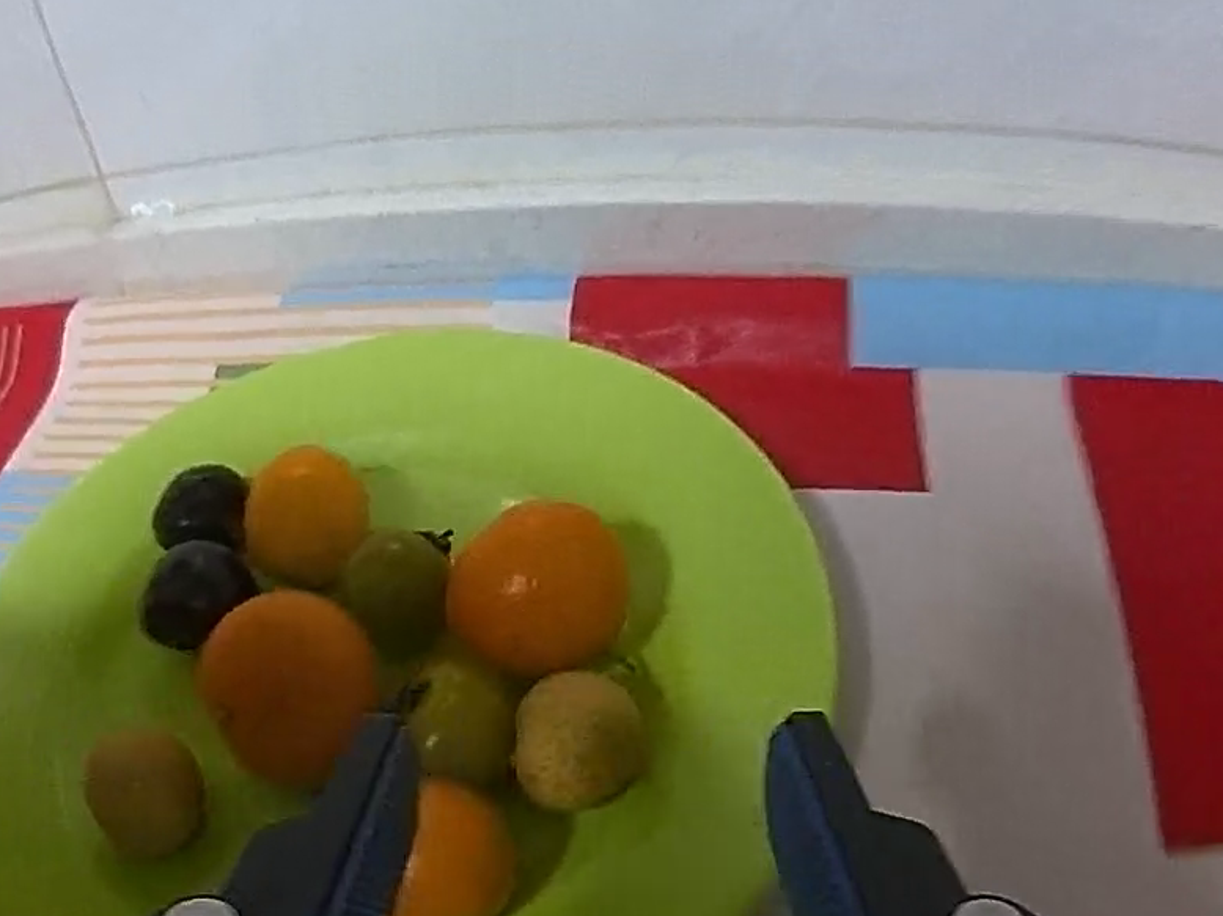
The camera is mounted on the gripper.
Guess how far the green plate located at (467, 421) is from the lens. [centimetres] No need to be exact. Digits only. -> 27
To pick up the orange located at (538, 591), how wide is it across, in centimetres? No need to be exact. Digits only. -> 4
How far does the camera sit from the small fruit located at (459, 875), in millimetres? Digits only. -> 157
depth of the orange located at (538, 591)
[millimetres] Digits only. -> 191
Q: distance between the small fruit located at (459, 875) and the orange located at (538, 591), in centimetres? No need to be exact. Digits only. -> 6
